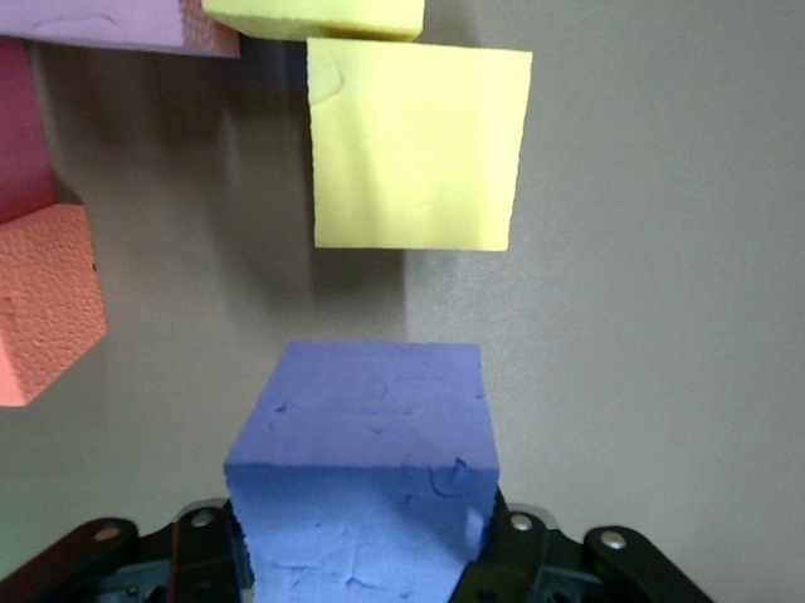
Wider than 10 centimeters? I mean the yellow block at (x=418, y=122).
No

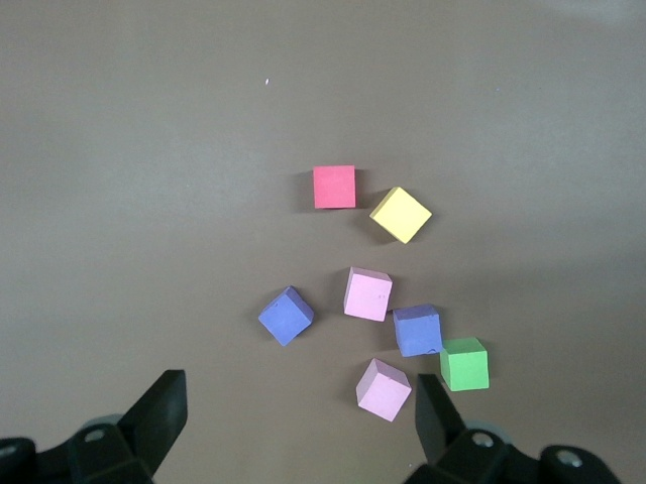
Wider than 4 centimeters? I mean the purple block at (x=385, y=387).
Yes

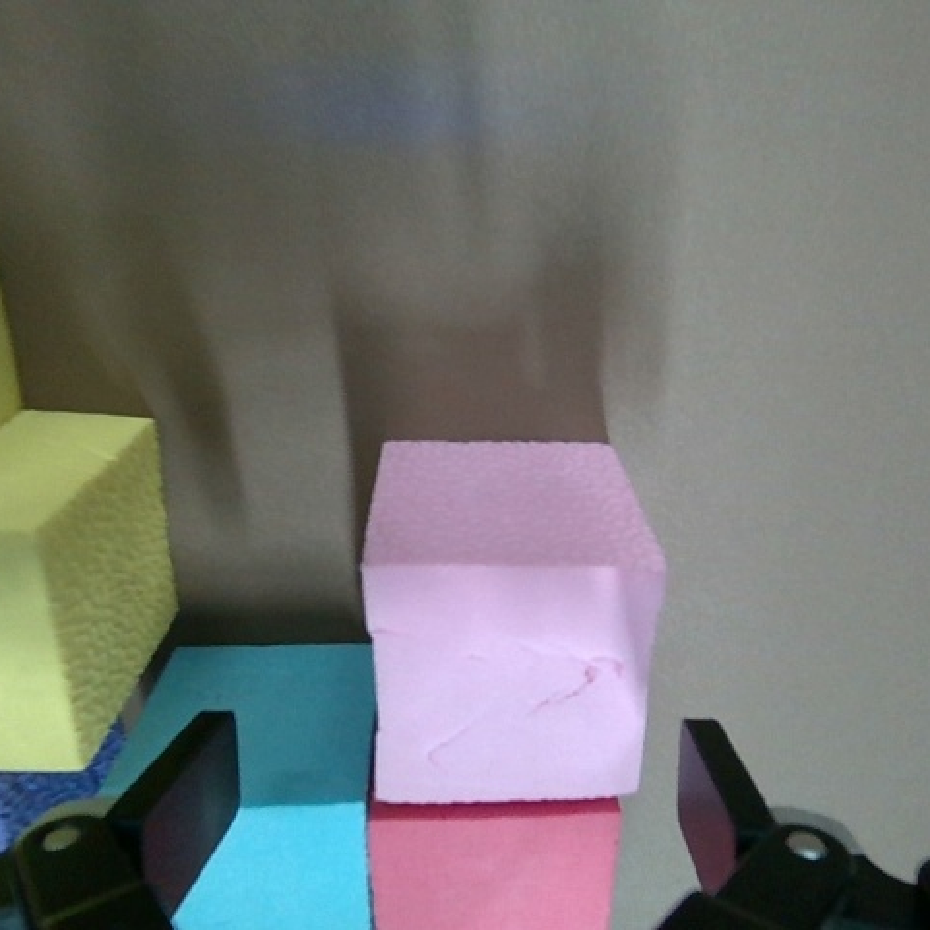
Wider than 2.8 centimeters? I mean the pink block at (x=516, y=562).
Yes

